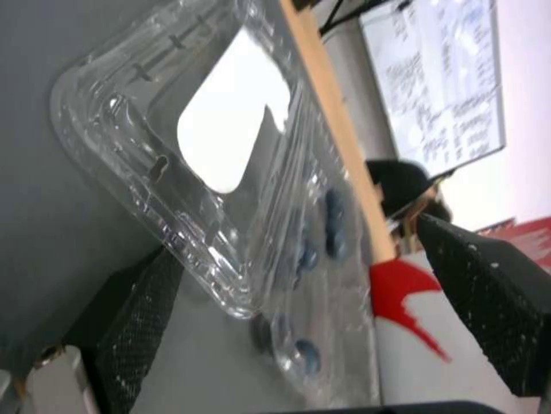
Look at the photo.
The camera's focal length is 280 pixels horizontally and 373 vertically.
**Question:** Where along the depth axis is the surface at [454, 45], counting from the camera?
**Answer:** about 2.231 meters

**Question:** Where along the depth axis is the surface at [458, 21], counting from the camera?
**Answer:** about 2.147 meters

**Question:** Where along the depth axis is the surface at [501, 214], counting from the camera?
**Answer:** about 2.851 meters

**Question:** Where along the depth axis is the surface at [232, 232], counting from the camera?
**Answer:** about 0.158 meters

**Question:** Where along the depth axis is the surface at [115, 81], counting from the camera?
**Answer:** about 0.114 meters

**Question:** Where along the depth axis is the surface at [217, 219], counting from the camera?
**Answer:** about 0.149 meters

